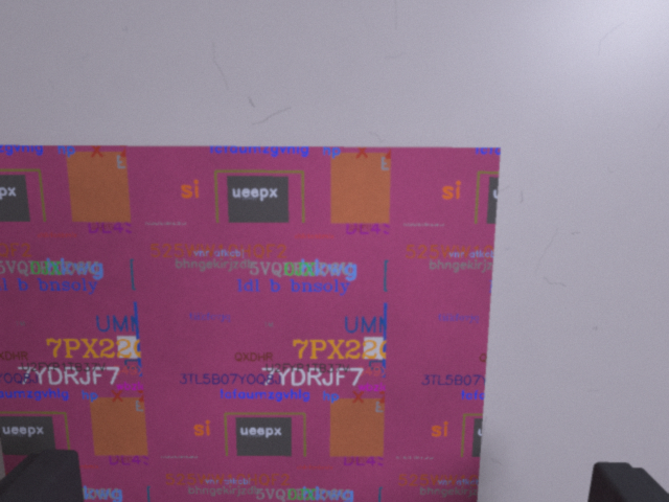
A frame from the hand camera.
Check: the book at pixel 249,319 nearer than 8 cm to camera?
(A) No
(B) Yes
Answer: A
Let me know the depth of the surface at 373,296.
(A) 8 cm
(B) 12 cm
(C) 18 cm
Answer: B
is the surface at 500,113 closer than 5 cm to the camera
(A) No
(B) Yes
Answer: A
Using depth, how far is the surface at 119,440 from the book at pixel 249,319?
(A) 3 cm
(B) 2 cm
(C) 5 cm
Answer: C
